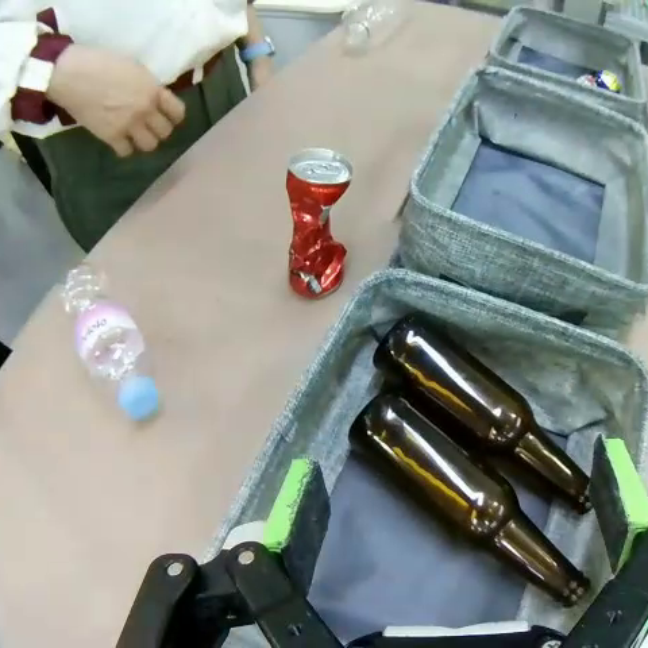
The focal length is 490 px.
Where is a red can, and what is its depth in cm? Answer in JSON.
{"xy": [316, 224], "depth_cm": 38.3}
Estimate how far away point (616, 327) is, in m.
0.381
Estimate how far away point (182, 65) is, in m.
0.498
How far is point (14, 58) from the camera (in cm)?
32.6
